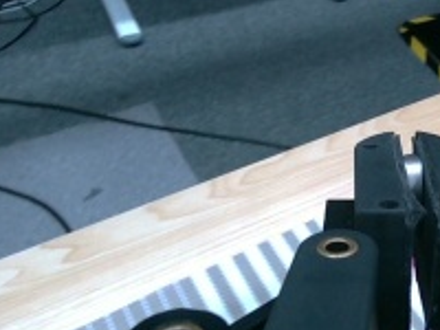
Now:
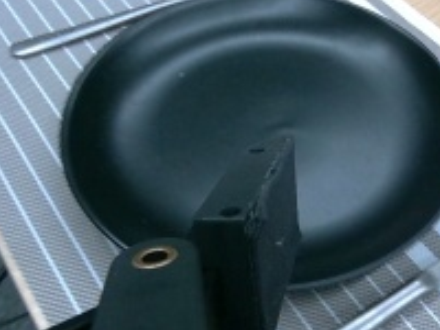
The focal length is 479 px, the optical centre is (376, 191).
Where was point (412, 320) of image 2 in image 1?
out of view
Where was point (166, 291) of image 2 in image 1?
on the gripper
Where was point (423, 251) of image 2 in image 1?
out of view
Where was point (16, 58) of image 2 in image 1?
out of view
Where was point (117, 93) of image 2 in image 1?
out of view
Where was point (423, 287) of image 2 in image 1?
out of view
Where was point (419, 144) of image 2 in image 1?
out of view
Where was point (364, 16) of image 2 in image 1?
out of view
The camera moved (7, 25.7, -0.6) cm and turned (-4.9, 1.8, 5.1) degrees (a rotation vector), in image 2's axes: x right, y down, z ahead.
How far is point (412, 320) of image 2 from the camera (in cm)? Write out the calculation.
Same point in image 1: out of view, so can't triangulate
Estimated depth ≈ 23.0 cm
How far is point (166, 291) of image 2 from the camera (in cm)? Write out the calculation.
Same point in image 1: it moves with the camera, so can't triangulate
Estimated depth ≈ 6.5 cm
